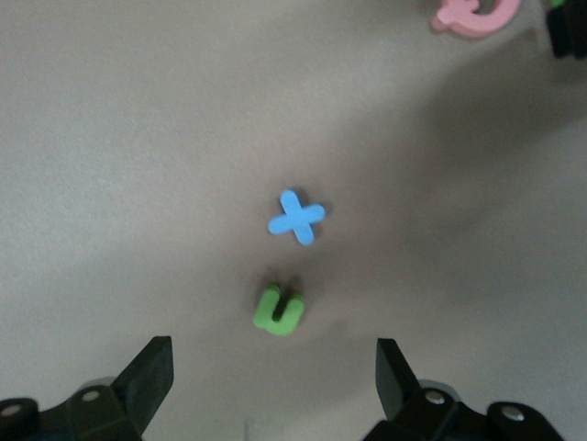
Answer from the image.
Query: Is the small blue x-shaped letter located on the left relative to the gripper in this image? Return JSON.
Result: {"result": false}
Query: The small blue x-shaped letter relative to the end effector axis, up/down, as seen from the wrist camera? I need it in mm. Return JSON. Use signs: + is down.
Result: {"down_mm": -63}
Query: How far must the end effector move forward until its tips are level with the small blue x-shaped letter? I need it in mm. Return JSON.
Result: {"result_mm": 25}
